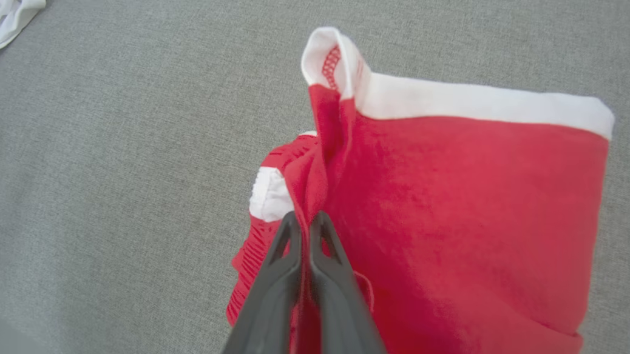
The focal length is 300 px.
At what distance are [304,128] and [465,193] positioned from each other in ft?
0.338

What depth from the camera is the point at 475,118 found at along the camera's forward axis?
184 millimetres

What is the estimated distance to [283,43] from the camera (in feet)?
0.714

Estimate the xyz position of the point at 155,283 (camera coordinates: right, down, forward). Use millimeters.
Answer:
(-102, 68, 187)

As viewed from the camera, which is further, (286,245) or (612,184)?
(612,184)

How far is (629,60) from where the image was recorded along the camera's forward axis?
185 millimetres

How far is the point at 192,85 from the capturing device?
216mm

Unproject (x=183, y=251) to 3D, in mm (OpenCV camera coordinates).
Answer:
(-83, 47, 187)

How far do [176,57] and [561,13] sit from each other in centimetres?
28.0

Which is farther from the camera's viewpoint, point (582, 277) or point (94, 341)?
point (94, 341)

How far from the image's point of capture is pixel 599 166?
165 mm

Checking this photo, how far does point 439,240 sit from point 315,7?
0.188 m

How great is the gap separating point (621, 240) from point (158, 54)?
324mm

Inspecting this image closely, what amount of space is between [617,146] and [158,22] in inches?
13.10

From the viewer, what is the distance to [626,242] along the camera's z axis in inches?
5.94

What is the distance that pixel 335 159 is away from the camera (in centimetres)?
13.2

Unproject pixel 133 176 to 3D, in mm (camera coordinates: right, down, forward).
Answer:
(-125, 0, 204)

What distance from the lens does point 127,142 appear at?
21.2 cm

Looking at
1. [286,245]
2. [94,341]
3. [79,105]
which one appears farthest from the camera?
[79,105]

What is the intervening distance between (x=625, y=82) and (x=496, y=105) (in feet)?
0.278

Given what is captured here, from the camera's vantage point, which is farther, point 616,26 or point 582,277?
point 616,26

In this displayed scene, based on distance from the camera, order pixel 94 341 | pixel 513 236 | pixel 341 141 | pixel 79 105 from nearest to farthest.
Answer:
1. pixel 341 141
2. pixel 513 236
3. pixel 94 341
4. pixel 79 105

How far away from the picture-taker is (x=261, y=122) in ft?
0.653
